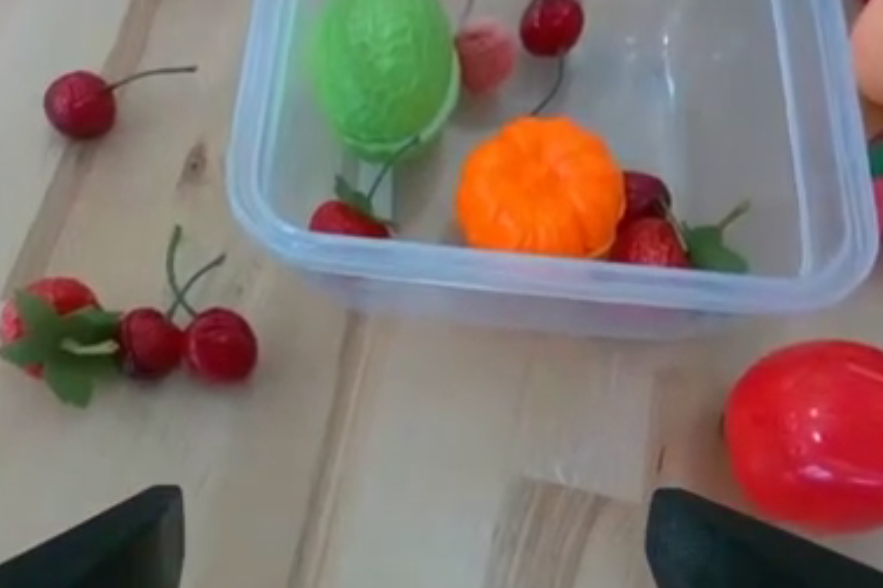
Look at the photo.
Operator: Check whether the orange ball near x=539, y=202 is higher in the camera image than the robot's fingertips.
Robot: yes
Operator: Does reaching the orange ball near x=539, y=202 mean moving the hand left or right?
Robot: right
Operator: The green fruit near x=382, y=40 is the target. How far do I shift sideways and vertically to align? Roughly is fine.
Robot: 0 cm to the left, 8 cm up
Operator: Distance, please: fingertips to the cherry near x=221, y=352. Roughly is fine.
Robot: 14 cm
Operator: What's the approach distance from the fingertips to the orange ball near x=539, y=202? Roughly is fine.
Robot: 14 cm
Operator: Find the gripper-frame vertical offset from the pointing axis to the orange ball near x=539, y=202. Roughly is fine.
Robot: 3 cm up
